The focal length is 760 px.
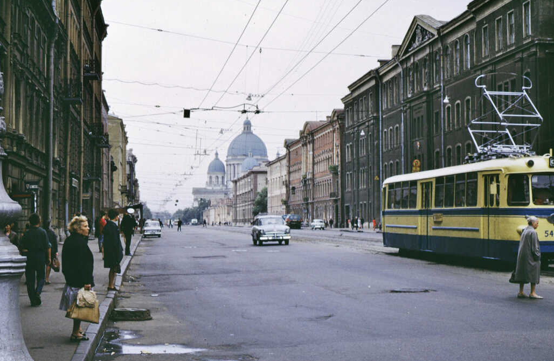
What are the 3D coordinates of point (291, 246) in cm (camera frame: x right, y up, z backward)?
(75, -345, -3944)

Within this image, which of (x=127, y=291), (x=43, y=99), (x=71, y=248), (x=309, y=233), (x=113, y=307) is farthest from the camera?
(x=309, y=233)

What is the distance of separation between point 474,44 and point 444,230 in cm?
3502

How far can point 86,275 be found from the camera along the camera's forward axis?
31.3 ft

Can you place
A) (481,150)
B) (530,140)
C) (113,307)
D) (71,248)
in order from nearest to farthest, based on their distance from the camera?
(71,248) → (113,307) → (481,150) → (530,140)

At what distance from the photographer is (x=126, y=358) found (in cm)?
910

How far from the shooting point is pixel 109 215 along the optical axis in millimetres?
16010

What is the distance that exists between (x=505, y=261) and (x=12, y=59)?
1722cm

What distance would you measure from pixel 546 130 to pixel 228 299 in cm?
3735

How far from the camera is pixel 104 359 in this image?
9.09 metres

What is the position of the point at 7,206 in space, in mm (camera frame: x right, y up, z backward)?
(-2278, -217, -6420)

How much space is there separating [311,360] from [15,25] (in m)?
20.5

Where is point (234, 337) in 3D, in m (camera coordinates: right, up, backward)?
(-0.60, -2.21, -10.67)

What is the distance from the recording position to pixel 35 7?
99.1 ft

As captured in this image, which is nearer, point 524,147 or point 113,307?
point 113,307

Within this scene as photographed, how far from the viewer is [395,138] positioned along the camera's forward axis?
3016 inches

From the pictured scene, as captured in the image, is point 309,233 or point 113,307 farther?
point 309,233

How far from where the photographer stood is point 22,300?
568 inches

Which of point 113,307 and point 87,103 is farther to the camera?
point 87,103

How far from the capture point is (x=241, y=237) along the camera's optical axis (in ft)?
190

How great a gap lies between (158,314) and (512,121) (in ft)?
139

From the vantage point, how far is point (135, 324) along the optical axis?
1233cm

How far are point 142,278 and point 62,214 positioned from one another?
58.7 feet
